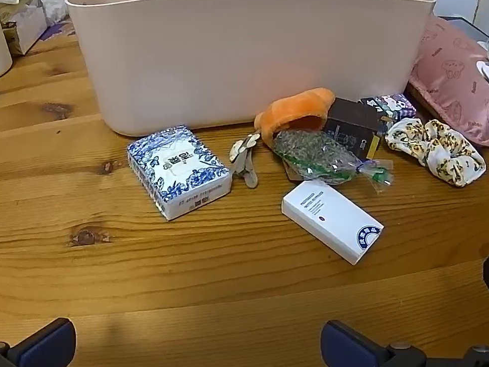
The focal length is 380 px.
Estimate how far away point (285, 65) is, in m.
0.246
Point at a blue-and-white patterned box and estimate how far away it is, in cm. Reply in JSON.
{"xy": [178, 170], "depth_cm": 23.6}
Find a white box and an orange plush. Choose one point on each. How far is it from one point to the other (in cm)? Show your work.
White box: at (332, 220), depth: about 21.7 cm
Orange plush: at (294, 113), depth: about 23.8 cm
Gap in the image plane: about 7.5 cm
Depth gap = 23.8 - 21.7 = 2.1 cm
Total distance = sqrt(gap in the image plane^2 + depth gap^2) = sqrt(7.5^2 + 2.1^2) = 7.8 cm
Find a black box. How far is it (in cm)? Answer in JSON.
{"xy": [355, 125], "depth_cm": 25.0}
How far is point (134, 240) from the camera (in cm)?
23.3
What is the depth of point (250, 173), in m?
0.252
